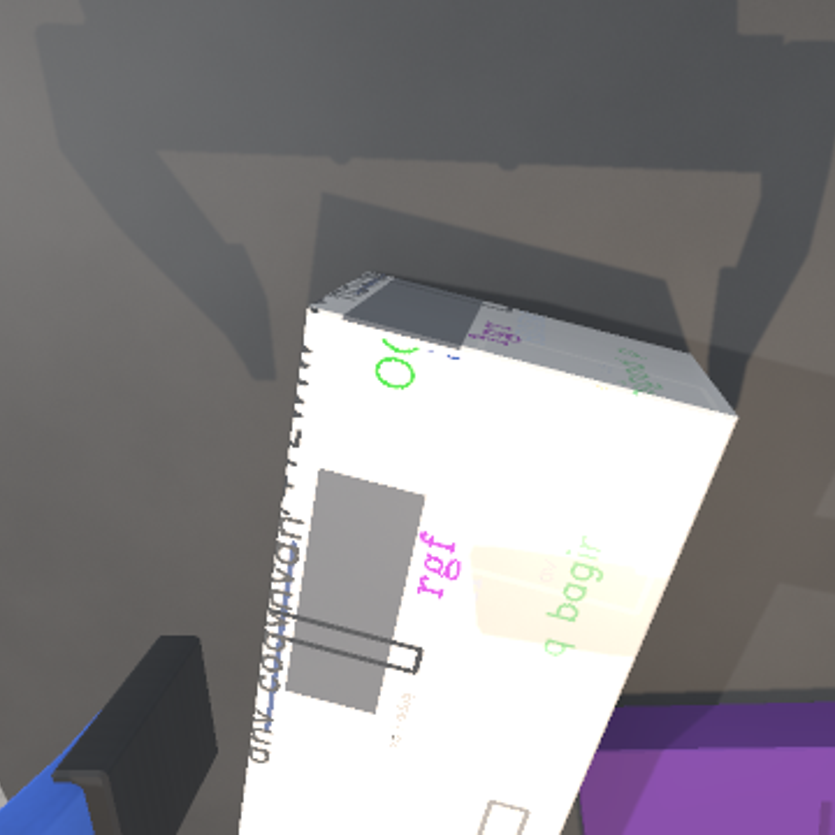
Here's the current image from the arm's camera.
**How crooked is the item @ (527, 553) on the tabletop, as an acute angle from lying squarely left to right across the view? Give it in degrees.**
79°

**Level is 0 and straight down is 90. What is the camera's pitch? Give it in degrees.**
66°

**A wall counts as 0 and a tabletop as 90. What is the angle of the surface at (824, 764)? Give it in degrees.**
90°

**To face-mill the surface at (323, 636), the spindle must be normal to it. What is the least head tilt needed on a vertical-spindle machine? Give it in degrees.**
0°

